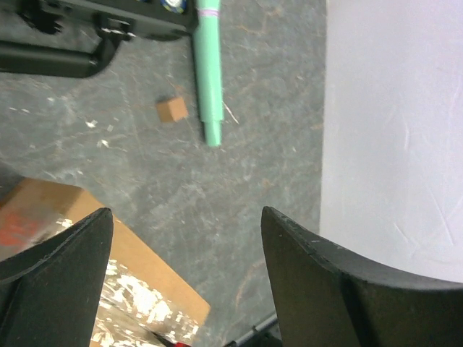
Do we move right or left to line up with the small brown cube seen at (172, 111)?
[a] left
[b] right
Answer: a
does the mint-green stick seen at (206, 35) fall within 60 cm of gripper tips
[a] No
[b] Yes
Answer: b
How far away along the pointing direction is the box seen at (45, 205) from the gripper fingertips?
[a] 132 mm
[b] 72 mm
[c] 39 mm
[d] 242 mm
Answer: c
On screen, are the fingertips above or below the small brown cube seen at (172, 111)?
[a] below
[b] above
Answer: a
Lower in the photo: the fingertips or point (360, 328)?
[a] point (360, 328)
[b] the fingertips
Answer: a
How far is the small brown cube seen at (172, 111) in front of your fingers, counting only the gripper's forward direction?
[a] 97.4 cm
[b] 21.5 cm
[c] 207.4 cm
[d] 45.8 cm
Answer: b
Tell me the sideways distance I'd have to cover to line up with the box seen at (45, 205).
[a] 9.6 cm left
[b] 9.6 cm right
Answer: a
